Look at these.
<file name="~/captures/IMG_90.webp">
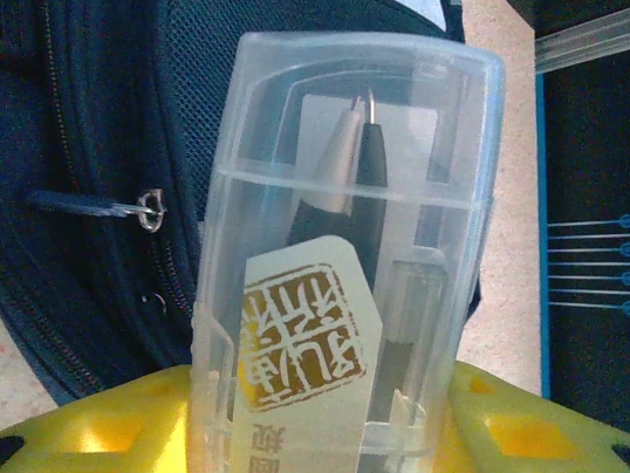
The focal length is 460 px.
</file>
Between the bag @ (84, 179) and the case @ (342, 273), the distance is 4.1in.
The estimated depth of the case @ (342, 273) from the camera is 2.8in.
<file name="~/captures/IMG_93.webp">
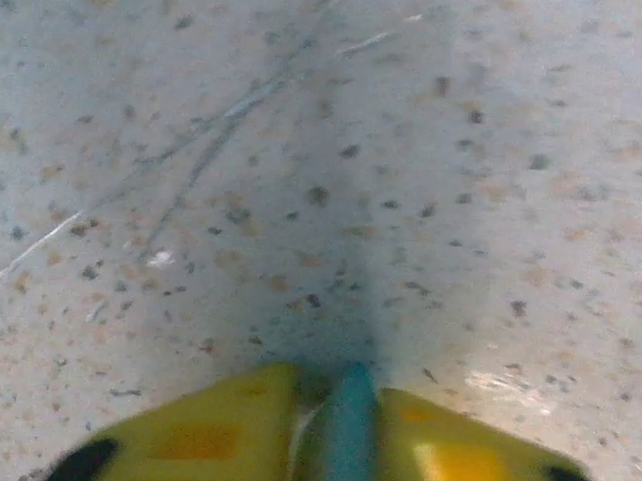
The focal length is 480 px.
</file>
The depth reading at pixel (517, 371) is 3.5in.
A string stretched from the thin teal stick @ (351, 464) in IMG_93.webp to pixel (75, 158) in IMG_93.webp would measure 2.7in.
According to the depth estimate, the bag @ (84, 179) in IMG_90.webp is 5.5in from the camera.
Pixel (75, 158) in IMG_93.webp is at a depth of 3.2in.
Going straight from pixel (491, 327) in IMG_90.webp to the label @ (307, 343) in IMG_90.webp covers 18.7in.
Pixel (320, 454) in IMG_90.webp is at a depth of 3.0in.
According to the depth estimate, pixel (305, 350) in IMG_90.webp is 2.9in from the camera.
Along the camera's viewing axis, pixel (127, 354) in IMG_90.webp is 5.9in out.
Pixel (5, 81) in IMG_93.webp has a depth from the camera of 3.0in.
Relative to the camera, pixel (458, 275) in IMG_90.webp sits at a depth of 2.9in.
